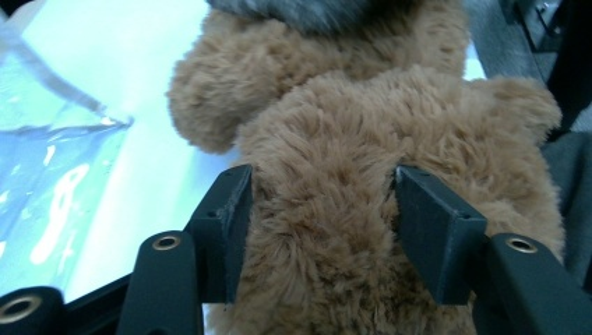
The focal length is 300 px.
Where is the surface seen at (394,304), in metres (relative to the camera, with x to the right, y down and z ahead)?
(0.027, 0.038, 0.083)

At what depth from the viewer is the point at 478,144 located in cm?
9.8

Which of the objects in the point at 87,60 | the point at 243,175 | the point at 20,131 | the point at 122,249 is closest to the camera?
the point at 243,175

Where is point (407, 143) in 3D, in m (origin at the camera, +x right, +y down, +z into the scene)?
(0.037, -0.008, 0.100)

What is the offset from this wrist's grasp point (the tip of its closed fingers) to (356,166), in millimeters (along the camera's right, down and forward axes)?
(9, -8, -18)

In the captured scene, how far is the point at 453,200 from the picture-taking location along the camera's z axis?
0.243 ft

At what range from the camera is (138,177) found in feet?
0.792

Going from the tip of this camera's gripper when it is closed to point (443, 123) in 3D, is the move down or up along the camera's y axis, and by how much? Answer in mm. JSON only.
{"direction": "up", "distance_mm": 23}

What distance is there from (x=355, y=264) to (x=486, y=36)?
1357 millimetres

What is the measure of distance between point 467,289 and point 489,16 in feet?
4.778

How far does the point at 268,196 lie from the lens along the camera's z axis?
94 millimetres

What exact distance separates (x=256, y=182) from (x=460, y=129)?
0.070 meters

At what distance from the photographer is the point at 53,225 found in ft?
0.761

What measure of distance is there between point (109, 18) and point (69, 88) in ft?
0.676

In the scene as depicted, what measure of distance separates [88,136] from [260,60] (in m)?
0.210

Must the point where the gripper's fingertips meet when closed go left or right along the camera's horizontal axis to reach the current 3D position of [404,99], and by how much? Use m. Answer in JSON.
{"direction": "right", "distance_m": 0.030}

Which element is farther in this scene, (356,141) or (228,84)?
(228,84)

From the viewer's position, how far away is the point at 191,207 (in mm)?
222

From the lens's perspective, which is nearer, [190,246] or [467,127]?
[190,246]

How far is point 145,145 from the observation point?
256mm

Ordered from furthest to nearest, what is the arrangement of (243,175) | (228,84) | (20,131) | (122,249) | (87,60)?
1. (87,60)
2. (20,131)
3. (122,249)
4. (228,84)
5. (243,175)

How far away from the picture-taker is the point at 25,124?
0.934 feet

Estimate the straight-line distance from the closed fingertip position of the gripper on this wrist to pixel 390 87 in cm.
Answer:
4.8

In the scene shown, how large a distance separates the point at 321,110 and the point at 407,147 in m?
0.031

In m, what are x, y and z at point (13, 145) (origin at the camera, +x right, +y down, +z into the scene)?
(-0.261, -0.020, 0.278)

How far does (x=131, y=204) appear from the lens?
231 mm

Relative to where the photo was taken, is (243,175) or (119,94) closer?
(243,175)
